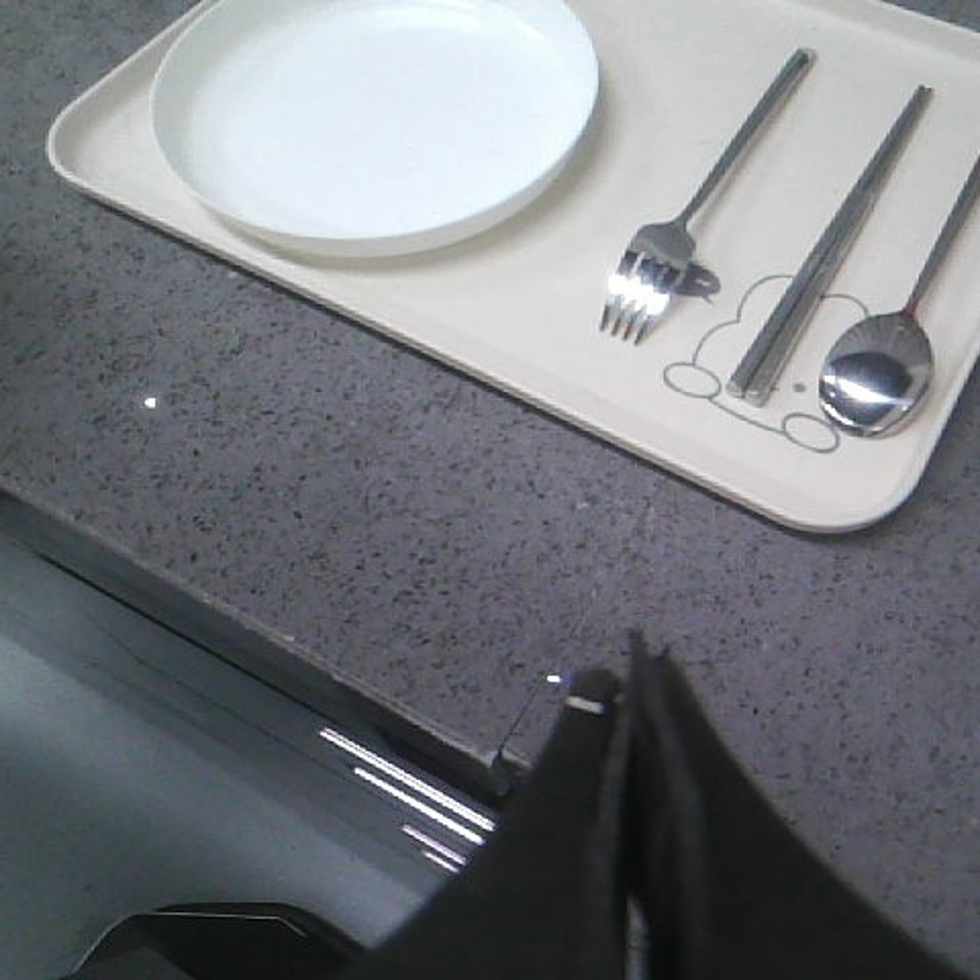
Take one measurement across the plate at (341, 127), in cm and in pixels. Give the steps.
True span ≈ 17.7 cm
Edges: (154, 128), (584, 128)
Span in pixels = 584 − 154 = 430 px
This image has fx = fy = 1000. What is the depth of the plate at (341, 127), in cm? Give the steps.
Depth = focal length × true span ÷ span in pixels = 1000 × 17.7 ÷ 430 = 41.2 cm
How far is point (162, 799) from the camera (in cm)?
106.5
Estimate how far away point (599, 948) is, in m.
0.064
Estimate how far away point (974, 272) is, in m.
0.392
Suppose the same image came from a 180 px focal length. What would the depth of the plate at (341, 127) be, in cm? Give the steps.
Depth = focal length × true span ÷ span in pixels = 180 × 17.7 ÷ 430 = 7.4 cm
